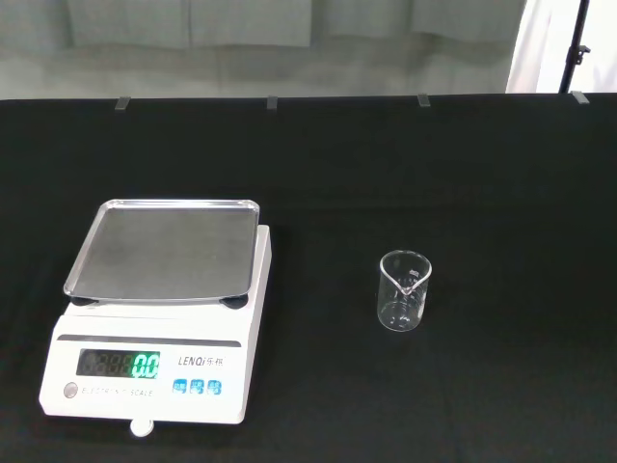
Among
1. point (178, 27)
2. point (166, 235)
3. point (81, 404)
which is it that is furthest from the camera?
point (178, 27)

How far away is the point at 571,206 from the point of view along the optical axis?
0.807m

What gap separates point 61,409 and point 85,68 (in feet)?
2.976

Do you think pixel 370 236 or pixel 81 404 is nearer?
pixel 81 404

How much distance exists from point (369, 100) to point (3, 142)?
0.598m

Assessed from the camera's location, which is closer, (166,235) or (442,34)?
(166,235)

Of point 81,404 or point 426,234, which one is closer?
point 81,404

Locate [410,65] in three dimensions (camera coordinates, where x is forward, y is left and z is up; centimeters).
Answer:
(131.5, -22.0, 37.3)

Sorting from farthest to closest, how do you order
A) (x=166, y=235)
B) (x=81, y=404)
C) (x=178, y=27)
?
(x=178, y=27) > (x=166, y=235) > (x=81, y=404)

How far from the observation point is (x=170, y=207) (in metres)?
0.696

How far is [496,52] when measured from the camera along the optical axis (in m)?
1.316

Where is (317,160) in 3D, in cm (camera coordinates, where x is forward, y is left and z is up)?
(89.1, -1.0, 10.9)

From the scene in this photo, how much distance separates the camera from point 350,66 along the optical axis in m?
1.302

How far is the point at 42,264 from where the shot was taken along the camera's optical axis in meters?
0.720

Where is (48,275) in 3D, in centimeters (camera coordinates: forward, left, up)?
(70.7, 31.2, -5.1)

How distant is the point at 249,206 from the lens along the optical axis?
695 mm

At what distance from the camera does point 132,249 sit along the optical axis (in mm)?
640

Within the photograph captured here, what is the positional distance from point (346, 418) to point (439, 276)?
0.223 meters

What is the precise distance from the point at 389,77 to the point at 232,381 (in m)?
0.954

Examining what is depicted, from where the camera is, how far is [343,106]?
101.6cm

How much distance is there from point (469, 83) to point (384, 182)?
633 millimetres

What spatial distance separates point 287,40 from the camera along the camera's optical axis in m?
1.220

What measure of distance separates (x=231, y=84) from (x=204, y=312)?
82.8 cm
